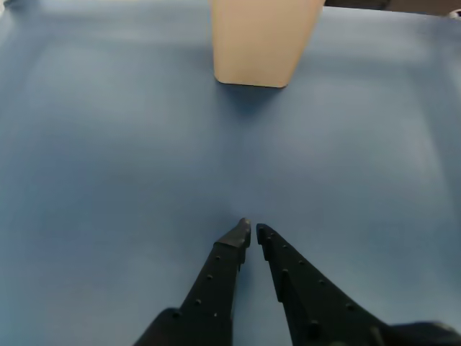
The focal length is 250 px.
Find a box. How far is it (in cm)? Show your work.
Location: (263, 43)
Edges: (212, 43), (307, 43)
Apparent size = 307 - 212 = 95 px
True size: about 6.4 cm
Depth = focal length * true size / apparent size = 250 * 6.4 / 95 = 16.8 cm
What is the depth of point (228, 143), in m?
0.185
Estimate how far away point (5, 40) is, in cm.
21.8
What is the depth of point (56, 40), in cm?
22.0
